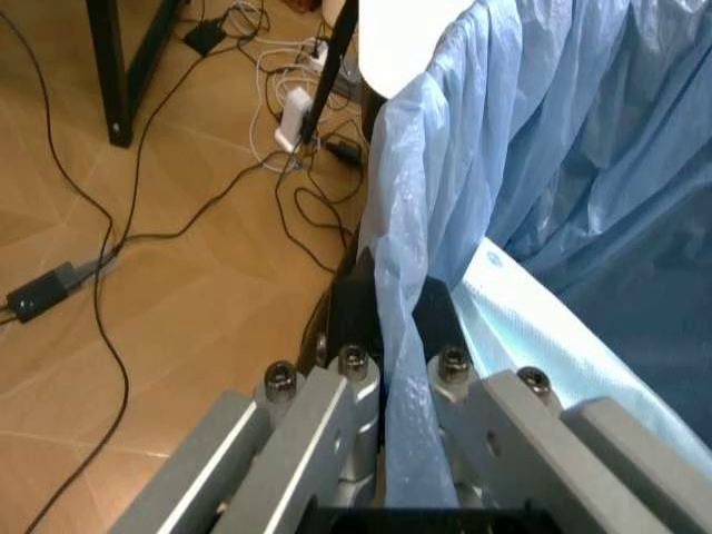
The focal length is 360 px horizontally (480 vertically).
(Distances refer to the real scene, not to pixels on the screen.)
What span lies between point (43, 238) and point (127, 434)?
429 millimetres

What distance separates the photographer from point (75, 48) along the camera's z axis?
1.143m

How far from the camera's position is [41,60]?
3.533ft

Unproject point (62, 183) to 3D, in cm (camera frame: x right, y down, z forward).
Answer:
(-75.9, -17.1, 93.3)

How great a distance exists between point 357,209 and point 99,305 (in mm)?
772

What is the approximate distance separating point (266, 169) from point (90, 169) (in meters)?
0.485

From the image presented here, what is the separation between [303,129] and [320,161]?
126mm

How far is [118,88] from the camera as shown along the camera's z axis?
93.7 cm

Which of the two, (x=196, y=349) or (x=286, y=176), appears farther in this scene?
(x=286, y=176)

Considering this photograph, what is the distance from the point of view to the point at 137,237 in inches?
36.87

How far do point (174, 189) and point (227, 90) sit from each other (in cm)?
40.8

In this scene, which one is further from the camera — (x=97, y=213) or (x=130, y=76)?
(x=130, y=76)

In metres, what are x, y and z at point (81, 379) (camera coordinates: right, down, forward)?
(-0.576, 0.175, 0.758)

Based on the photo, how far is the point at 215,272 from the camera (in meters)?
0.972

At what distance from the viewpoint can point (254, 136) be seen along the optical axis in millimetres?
1241

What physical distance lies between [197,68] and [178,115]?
8.31 inches

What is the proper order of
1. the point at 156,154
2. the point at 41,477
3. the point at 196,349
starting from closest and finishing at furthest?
the point at 41,477
the point at 196,349
the point at 156,154

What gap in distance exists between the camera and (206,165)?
111.8 cm

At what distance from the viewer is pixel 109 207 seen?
3.106 ft

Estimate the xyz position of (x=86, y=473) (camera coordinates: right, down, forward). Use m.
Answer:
(-0.519, 0.297, 0.695)

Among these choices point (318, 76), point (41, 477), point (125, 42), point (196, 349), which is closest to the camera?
point (41, 477)

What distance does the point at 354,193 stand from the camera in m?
1.291

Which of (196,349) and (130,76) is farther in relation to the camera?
(130,76)
